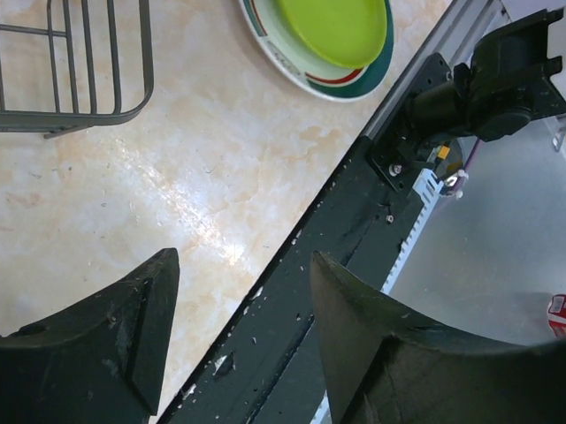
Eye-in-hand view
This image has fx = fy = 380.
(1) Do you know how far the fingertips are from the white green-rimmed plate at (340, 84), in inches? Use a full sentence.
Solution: The white green-rimmed plate at (340, 84) is located 11.3 inches from the end effector's fingertips.
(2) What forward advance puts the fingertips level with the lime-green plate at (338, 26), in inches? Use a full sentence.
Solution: The gripper's remaining advance to be level with the lime-green plate at (338, 26) is 11.8 inches.
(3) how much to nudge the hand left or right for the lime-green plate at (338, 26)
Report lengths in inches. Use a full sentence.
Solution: The side offset from the fingertips to the lime-green plate at (338, 26) works out to 3.7 inches right.
